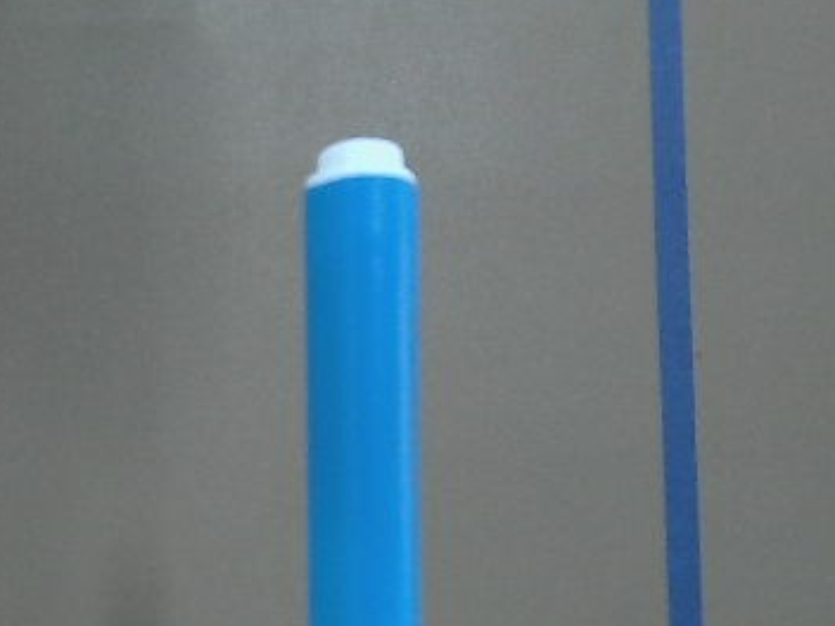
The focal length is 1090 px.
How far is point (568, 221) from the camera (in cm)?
31.8
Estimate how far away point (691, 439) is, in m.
0.316
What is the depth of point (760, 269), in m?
0.321
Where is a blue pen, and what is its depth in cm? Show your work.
Location: (361, 188)
Opposite edges: (312, 575), (418, 574)
Size in pixels = √((418 − 312)² + (575 − 574)²) = 106 px
Actual size ≈ 1.2 cm
Depth = focal length × actual size ÷ size in pixels = 1090 × 1.2 ÷ 106 = 12.3 cm
